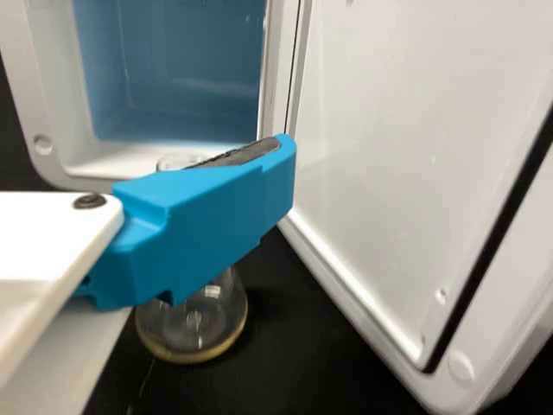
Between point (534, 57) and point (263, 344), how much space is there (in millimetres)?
229

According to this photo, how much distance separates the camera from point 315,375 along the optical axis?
25.5 centimetres

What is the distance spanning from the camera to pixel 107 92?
1.616 feet

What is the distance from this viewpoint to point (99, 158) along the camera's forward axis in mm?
449

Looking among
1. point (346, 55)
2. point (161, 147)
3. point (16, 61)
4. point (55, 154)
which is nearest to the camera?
point (346, 55)

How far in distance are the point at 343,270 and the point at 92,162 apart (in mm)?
316

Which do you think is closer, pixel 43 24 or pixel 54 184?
pixel 43 24

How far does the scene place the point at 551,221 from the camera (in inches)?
5.80

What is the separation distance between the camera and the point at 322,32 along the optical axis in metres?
0.277

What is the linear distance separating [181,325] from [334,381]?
0.109 meters

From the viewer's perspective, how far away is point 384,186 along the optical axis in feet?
0.786

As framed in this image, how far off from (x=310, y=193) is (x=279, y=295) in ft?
0.301

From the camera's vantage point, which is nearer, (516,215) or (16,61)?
(516,215)

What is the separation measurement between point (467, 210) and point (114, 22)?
1.658 ft

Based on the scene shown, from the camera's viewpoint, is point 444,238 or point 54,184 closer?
point 444,238

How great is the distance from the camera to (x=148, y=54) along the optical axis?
0.539 metres

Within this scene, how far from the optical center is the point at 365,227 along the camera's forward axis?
266 mm

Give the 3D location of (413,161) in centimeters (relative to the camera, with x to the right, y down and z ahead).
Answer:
(8.0, -2.7, 21.4)

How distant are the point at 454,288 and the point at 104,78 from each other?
46.6 centimetres

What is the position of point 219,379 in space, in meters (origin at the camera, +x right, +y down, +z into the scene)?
(-0.034, 0.111, 0.246)

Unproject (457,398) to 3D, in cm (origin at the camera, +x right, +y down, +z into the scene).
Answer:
(9.9, 10.2, 20.4)

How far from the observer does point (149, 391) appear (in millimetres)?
233

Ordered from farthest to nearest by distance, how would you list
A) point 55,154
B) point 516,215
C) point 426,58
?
point 55,154 > point 426,58 > point 516,215
